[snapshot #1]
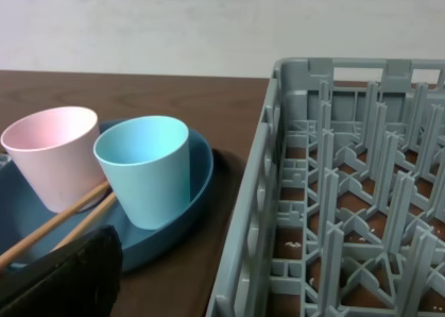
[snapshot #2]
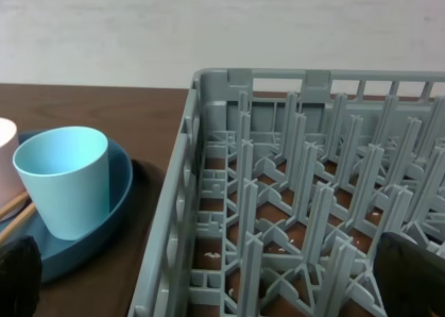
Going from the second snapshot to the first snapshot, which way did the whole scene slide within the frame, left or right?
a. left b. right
b
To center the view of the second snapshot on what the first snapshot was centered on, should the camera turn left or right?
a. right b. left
b
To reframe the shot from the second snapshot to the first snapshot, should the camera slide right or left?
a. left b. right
a
